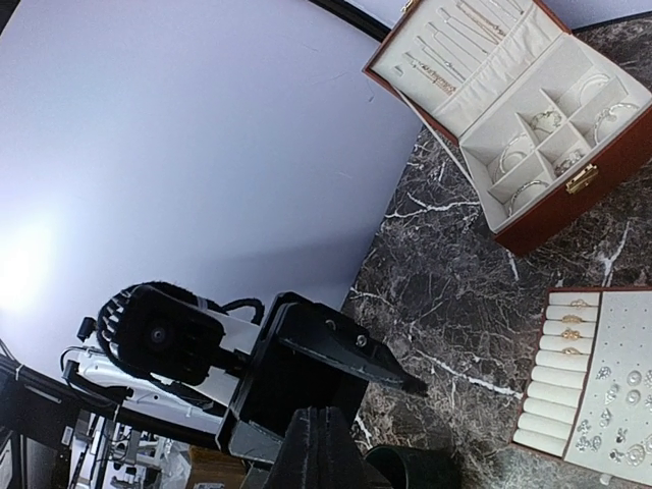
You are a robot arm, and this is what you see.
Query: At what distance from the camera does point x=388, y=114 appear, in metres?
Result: 0.714
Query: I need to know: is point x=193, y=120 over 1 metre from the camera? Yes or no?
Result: No.
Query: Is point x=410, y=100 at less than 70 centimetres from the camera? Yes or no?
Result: Yes.
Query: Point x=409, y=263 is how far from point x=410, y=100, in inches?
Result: 10.2
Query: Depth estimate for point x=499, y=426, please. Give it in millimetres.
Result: 292
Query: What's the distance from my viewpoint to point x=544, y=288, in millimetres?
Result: 313
